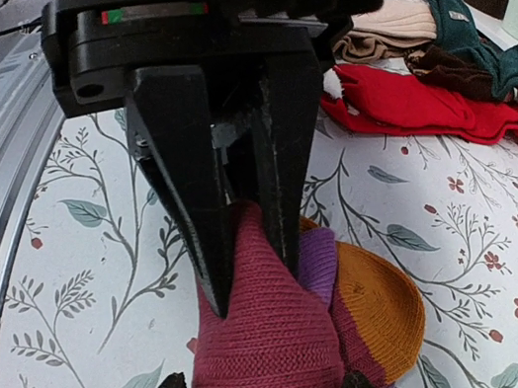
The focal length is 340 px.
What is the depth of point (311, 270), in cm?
12.5
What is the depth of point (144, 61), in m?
0.07
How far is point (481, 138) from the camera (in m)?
0.22
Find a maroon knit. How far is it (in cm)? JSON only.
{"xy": [268, 378], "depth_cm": 8.2}
